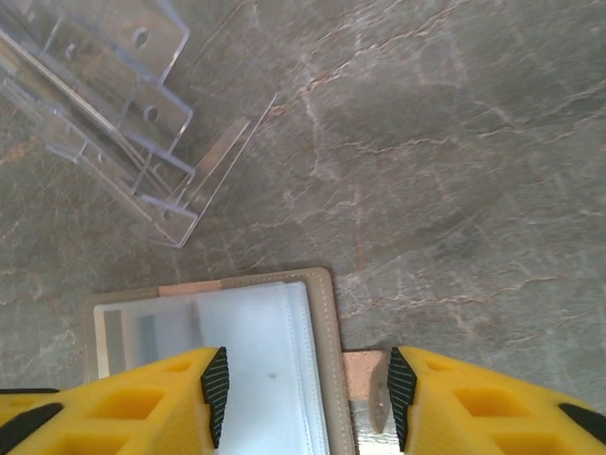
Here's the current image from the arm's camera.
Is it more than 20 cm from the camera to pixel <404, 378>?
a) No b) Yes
a
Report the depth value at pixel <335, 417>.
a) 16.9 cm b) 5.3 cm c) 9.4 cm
a
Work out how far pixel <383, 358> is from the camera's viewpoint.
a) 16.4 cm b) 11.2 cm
a
